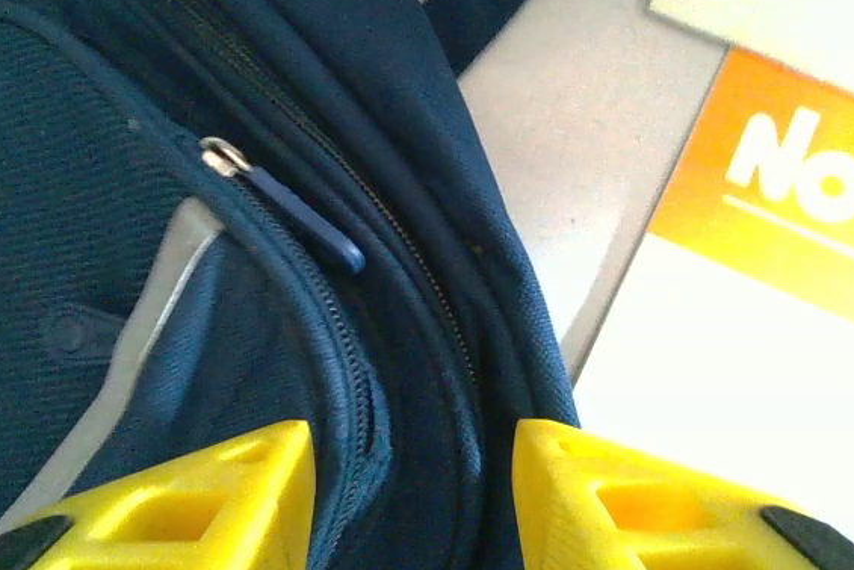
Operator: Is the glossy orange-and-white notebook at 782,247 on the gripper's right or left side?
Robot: right
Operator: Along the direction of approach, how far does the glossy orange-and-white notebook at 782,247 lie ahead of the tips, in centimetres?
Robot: 7.6
